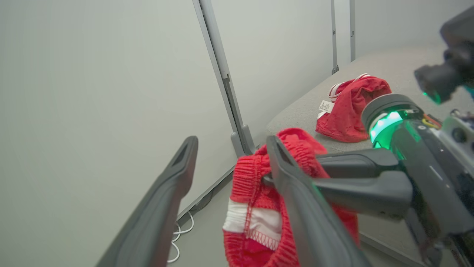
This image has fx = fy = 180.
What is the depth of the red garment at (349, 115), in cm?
39.5
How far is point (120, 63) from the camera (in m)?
0.511
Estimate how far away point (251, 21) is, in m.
0.805
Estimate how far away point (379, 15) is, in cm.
108.0
